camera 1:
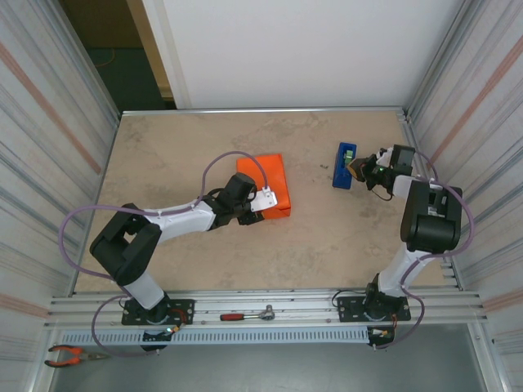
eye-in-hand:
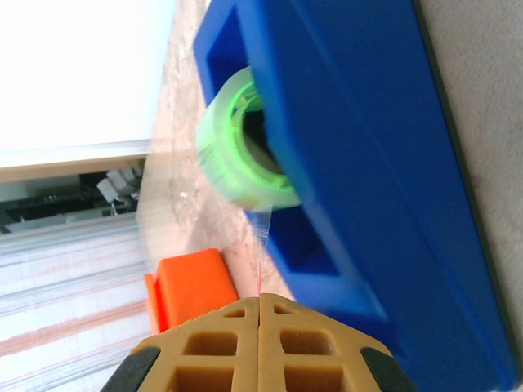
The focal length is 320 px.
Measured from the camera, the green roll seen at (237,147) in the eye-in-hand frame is 3.6 inches away.
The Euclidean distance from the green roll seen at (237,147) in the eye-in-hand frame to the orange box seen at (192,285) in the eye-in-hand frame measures 9.3 inches.
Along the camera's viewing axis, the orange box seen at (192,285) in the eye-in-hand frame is 11.7 inches out.
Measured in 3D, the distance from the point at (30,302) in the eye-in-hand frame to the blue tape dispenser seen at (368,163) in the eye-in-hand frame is 37.6 inches.
